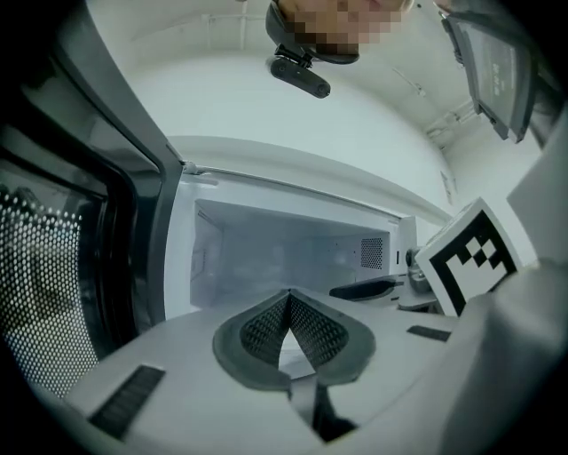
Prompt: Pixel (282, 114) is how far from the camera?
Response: Roughly 0.665 m.

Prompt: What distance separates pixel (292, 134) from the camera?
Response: Roughly 0.657 m.

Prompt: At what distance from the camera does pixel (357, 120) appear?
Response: Roughly 0.814 m.

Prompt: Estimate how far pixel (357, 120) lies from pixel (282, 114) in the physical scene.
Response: Roughly 0.625 m.

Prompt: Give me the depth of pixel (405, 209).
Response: Roughly 0.990 m.

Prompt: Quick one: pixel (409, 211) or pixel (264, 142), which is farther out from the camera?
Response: Pixel (409, 211).

